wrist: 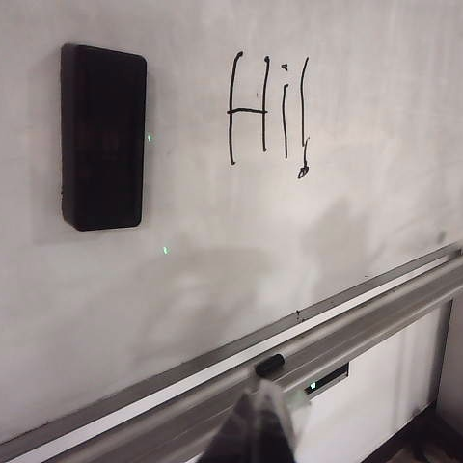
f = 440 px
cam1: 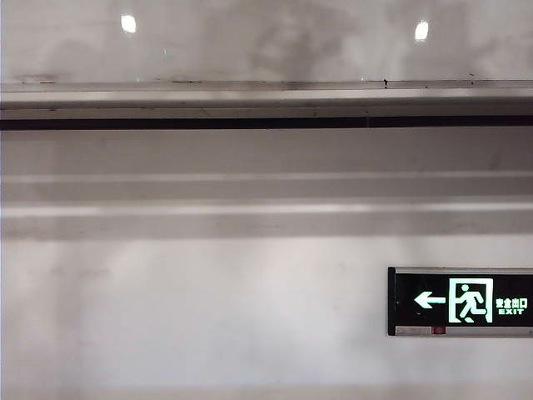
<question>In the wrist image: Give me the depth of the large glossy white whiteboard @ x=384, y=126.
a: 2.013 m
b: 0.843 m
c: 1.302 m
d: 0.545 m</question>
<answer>d</answer>
